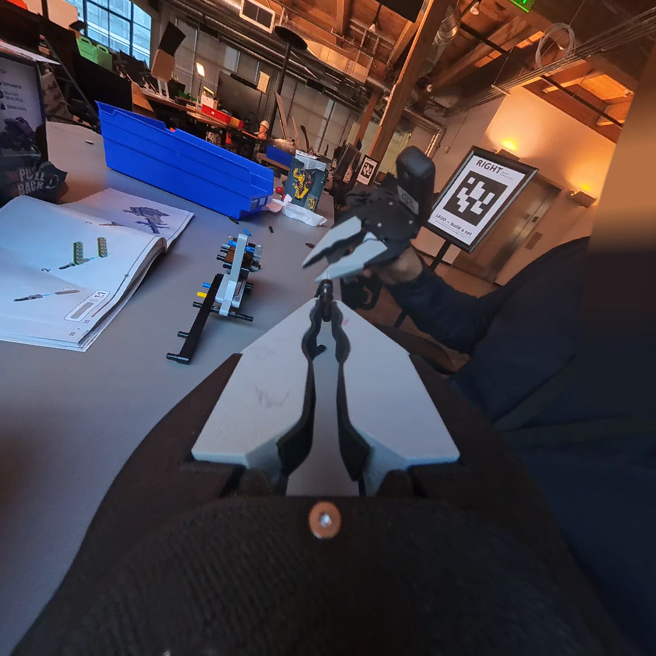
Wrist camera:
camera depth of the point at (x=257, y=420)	72mm
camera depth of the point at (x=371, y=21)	4991mm
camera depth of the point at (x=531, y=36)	3384mm
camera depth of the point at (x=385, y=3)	2712mm
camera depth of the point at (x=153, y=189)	534mm
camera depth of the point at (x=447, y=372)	571mm
